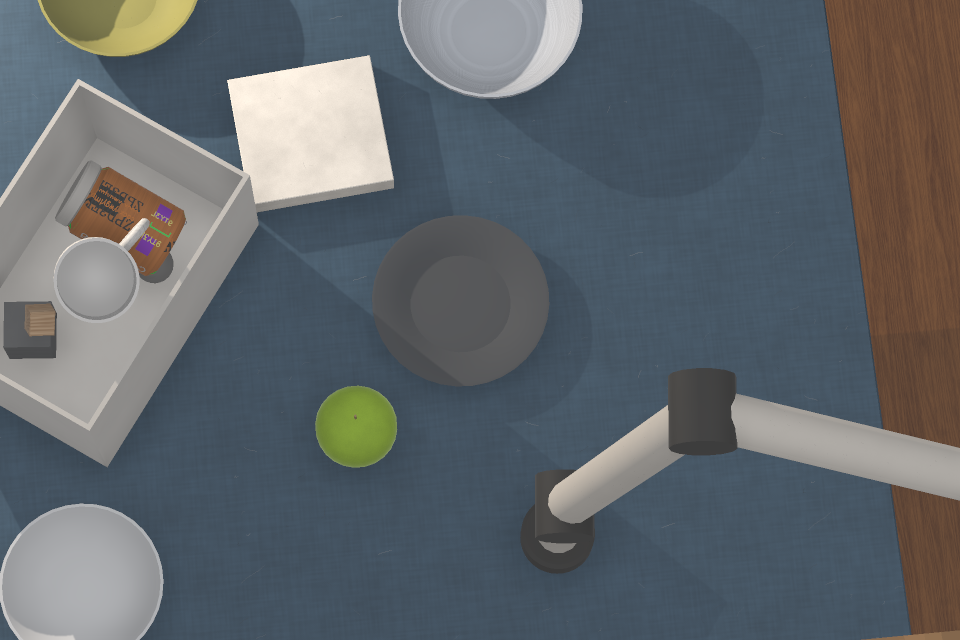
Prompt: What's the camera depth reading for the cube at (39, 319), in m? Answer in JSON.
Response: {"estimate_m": 2.96}

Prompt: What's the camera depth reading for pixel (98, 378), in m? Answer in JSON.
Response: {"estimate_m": 3.03}

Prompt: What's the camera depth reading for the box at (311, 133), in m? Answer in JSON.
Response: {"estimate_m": 3.07}

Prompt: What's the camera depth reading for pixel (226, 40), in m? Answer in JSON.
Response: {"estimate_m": 3.13}

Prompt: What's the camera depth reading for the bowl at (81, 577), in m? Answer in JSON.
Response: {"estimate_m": 2.97}

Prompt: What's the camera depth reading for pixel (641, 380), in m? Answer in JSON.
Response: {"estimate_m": 3.04}

